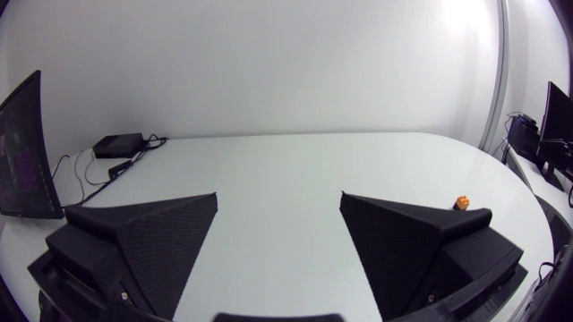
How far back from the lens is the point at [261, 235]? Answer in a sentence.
That's 38.1 cm.
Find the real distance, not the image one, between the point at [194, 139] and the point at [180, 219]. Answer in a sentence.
I get 75.8 cm.
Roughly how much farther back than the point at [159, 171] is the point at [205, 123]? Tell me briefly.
Looks like 18.1 cm.
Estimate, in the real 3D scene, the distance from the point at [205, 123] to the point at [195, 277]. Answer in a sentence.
They're about 58.7 cm apart.
